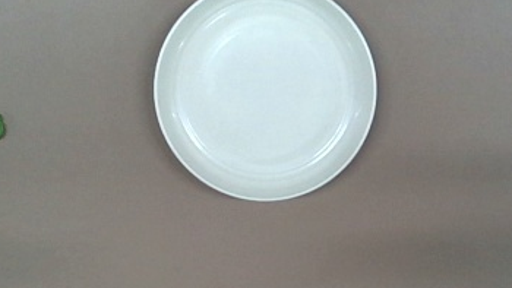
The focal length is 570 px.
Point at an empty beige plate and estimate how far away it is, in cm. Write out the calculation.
Location: (266, 86)
Opposite edges: (154, 89), (376, 89)
Apparent size = 376 − 154 = 222 px
True size ≈ 19.8 cm
Depth = focal length × true size ÷ apparent size = 570 × 19.8 ÷ 222 = 50.8 cm
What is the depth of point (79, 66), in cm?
51.7
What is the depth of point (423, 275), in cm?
57.9
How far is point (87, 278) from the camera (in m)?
0.571
